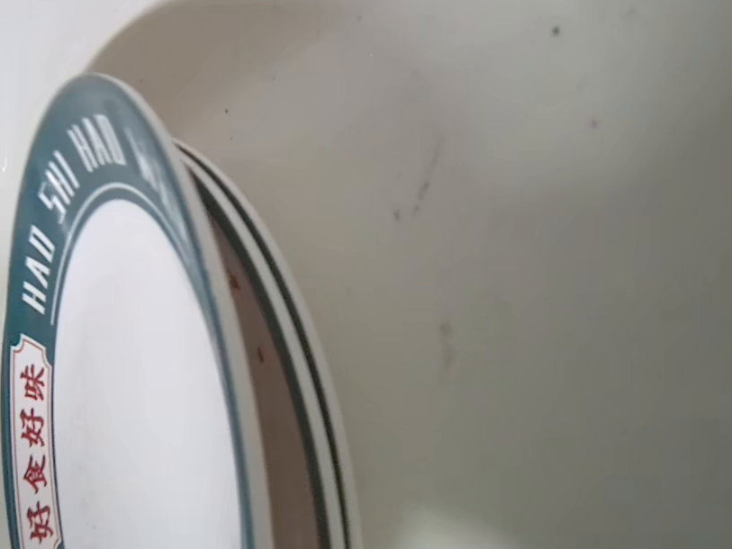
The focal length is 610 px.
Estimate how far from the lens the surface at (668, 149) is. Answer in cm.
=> 9 cm
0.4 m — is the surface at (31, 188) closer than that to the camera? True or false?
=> True
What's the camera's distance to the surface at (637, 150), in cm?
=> 9 cm
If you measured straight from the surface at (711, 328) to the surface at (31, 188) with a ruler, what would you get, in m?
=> 0.17 m
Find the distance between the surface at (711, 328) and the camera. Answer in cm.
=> 8 cm
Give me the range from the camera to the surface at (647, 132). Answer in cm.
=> 9 cm
